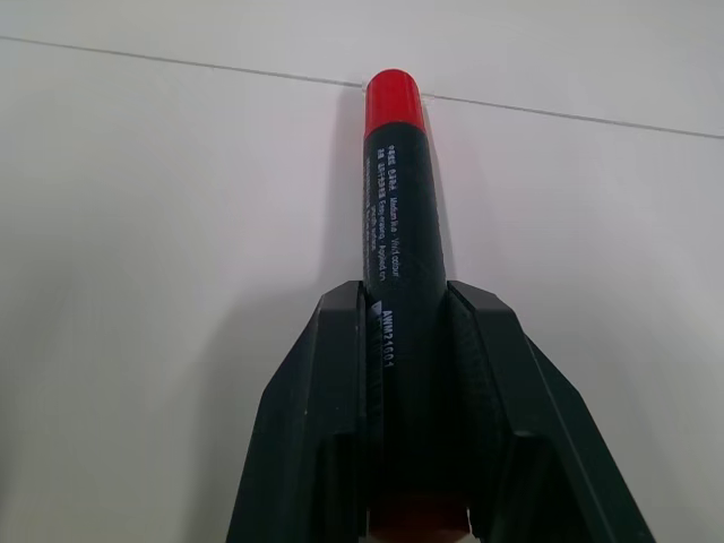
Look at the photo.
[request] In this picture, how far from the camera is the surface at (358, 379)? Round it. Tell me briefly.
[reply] The surface at (358, 379) has a depth from the camera of 6 cm.
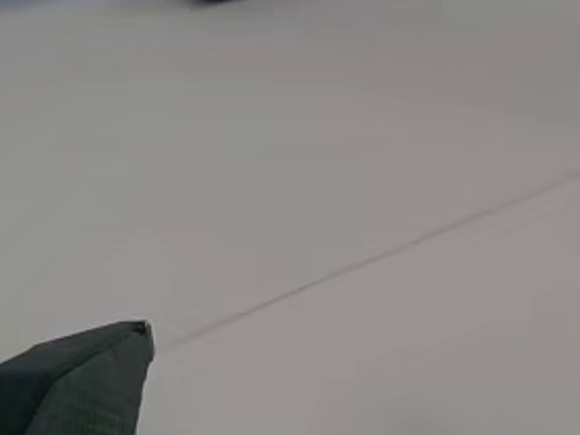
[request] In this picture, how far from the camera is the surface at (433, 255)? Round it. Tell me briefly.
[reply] The surface at (433, 255) has a depth from the camera of 24 cm.
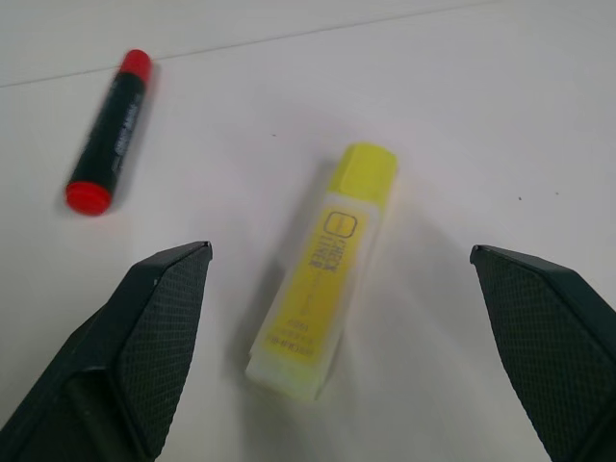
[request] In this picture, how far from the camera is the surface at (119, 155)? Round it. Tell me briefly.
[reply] The surface at (119, 155) has a depth from the camera of 19 cm.
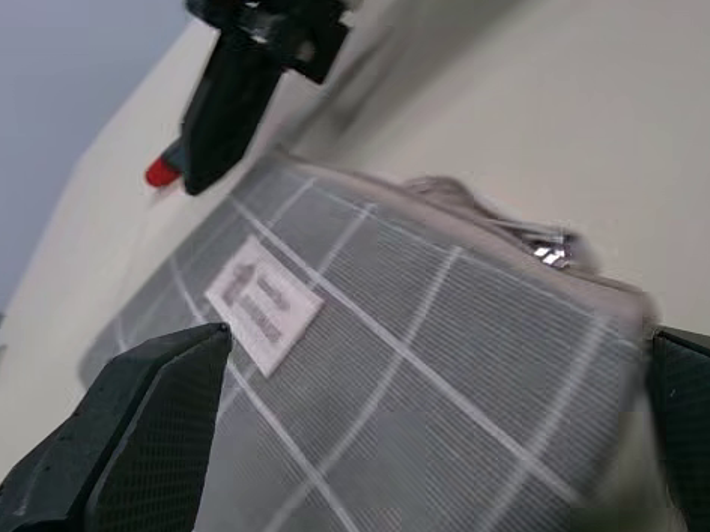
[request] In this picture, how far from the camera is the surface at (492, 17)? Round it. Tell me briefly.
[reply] The surface at (492, 17) has a depth from the camera of 20 cm.
